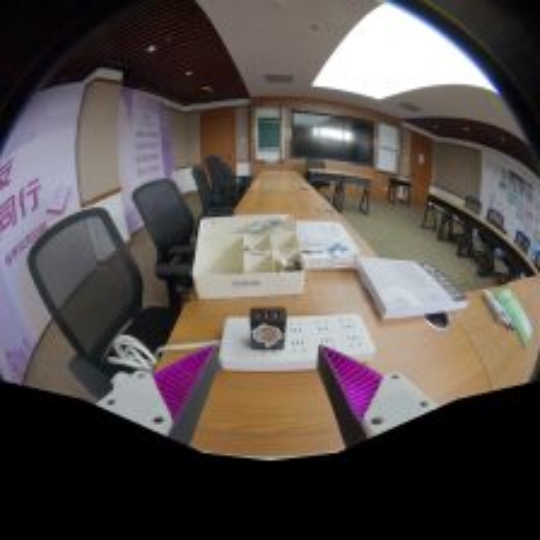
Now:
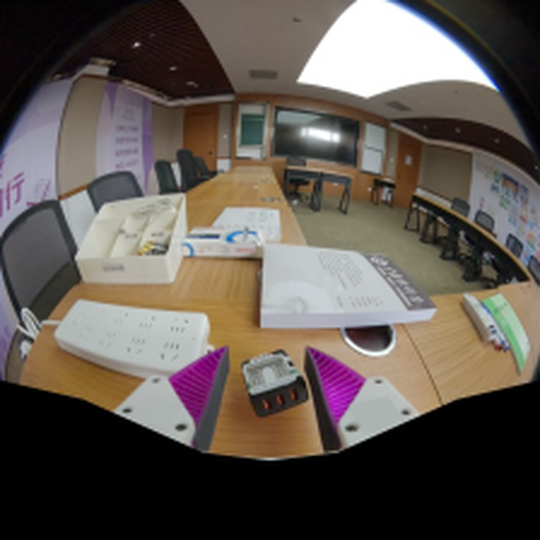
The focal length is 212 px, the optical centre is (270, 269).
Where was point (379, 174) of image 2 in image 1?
[394, 174]
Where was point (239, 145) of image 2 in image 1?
[258, 148]
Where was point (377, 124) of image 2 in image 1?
[390, 124]
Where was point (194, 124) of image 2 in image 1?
[210, 128]
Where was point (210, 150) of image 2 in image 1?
[229, 154]
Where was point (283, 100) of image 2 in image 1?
[297, 102]
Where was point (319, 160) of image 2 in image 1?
[335, 160]
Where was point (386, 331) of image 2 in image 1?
[444, 315]
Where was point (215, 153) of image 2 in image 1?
[234, 156]
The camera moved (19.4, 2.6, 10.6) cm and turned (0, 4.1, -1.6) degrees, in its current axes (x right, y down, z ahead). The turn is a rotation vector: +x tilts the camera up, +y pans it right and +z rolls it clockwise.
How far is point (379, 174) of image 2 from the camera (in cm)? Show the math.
In image 1: (394, 174)
Lens distortion: too large to triangulate
Depth by eye ≈ 483.5 cm
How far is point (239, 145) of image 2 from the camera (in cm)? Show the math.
In image 1: (258, 148)
Lens distortion: too large to triangulate
Depth by eye ≈ 439.1 cm
